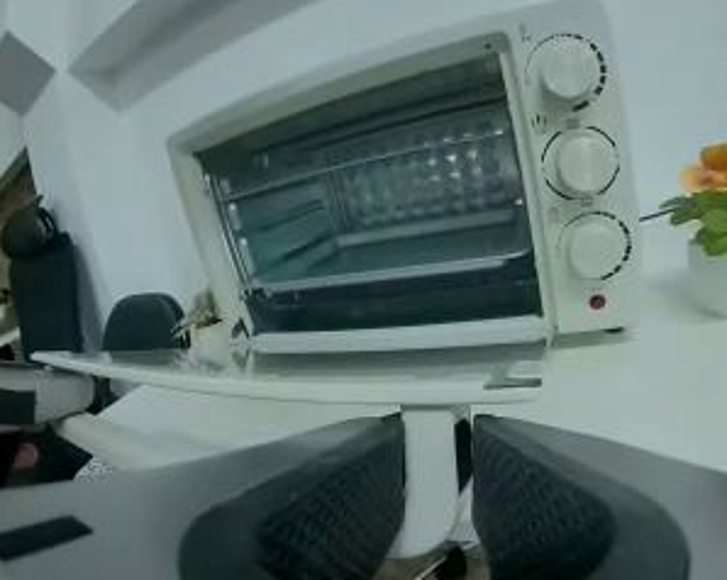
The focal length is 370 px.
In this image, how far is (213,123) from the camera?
323 mm

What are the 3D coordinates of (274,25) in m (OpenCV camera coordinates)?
(-0.230, -0.594, 0.725)

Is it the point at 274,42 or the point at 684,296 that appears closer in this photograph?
the point at 684,296

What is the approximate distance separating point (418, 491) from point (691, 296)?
342 millimetres

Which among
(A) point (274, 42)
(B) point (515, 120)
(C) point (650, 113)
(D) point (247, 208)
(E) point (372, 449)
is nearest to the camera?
(E) point (372, 449)

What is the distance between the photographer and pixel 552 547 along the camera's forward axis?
0.07m

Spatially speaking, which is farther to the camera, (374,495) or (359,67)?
(359,67)

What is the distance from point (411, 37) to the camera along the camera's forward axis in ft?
0.73

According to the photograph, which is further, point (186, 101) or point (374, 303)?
point (186, 101)

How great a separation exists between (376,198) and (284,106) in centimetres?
27.9

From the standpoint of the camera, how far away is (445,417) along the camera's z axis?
0.358ft

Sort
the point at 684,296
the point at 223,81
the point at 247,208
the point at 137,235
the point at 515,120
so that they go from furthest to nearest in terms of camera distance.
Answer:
the point at 137,235 > the point at 223,81 > the point at 247,208 > the point at 684,296 > the point at 515,120

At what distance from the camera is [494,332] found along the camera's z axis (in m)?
0.30

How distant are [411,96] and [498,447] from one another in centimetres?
28.8

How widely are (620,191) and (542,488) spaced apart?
216mm

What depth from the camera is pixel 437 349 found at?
0.35m

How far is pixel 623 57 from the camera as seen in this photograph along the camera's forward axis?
1.509 ft

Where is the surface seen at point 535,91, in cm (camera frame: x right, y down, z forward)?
(11.0, -13.1, 20.2)

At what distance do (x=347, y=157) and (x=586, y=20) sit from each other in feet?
1.32

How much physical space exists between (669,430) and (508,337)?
0.14 m

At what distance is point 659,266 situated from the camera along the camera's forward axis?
1.120ft

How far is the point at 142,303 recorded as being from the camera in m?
0.90

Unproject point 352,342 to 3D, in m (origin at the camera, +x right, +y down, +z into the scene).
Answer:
(-0.011, 0.051, 0.364)
